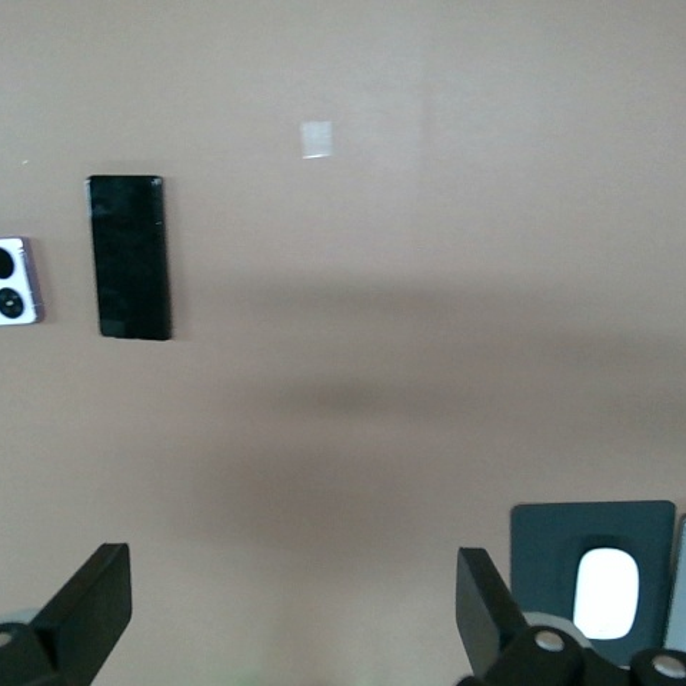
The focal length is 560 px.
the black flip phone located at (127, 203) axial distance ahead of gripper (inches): 14
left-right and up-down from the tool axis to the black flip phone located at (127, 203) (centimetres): left by 18 / up by 17
